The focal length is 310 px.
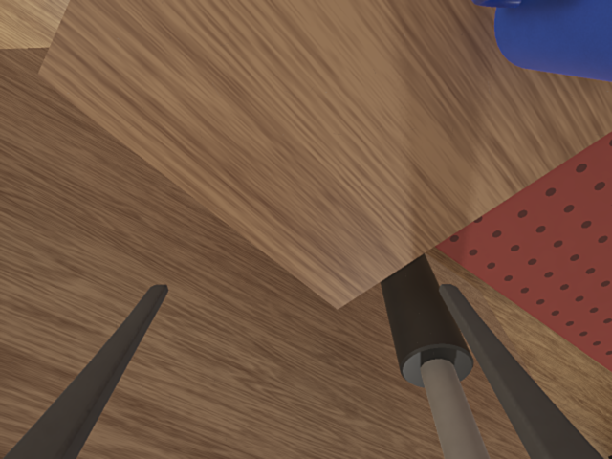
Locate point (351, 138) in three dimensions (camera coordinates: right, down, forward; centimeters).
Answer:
(3.9, -7.8, 26.2)

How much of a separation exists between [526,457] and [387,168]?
91.5cm

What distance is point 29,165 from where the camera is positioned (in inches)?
19.56

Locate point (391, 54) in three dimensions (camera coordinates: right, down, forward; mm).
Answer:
(63, -130, 228)

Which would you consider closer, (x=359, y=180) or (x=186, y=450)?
(x=359, y=180)

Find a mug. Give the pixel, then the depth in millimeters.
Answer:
(556, 35), 161 millimeters

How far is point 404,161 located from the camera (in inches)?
10.64

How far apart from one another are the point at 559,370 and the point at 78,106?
2.529 m

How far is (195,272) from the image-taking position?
0.548 metres

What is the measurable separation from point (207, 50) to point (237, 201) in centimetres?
12.7

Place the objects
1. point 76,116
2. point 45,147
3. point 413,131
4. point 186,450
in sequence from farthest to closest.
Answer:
point 76,116 > point 45,147 > point 186,450 > point 413,131

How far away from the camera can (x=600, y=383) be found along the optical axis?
1901mm

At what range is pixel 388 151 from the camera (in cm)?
26.7

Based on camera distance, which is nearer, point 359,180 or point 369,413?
point 359,180

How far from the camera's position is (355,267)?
33.5 centimetres

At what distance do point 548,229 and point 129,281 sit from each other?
530mm

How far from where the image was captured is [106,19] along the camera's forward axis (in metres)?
0.226

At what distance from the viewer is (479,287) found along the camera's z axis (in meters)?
1.549
